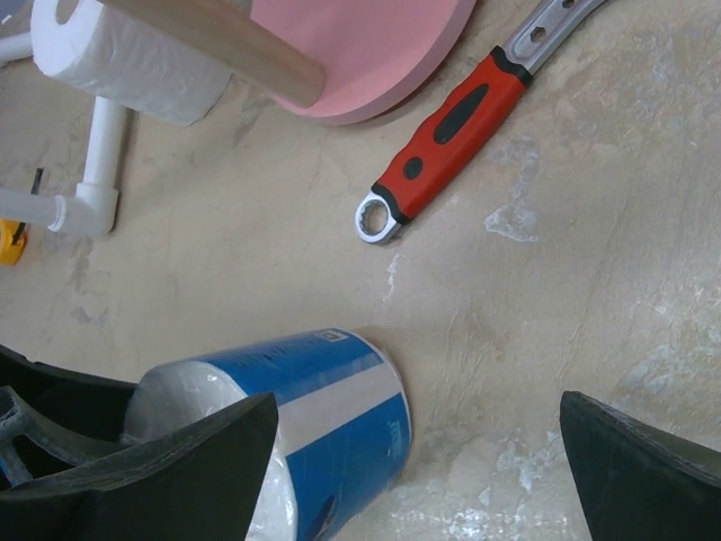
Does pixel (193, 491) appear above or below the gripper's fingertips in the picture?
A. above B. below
B.
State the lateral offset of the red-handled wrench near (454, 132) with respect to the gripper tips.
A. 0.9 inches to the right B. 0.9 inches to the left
A.
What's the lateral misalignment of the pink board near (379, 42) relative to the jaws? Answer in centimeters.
2.0 centimeters to the left.
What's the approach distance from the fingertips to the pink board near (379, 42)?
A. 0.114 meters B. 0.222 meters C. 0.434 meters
B.
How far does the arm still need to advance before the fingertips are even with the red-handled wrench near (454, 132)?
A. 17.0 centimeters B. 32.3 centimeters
A.
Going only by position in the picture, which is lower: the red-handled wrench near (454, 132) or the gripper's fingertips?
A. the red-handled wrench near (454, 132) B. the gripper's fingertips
B.
